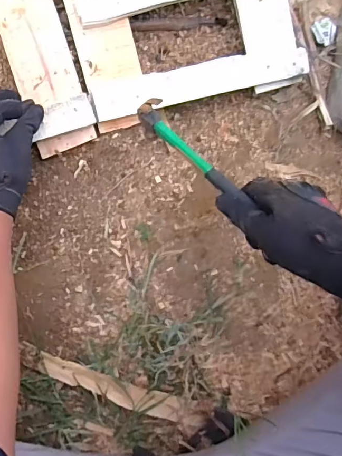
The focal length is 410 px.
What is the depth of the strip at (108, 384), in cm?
50.3
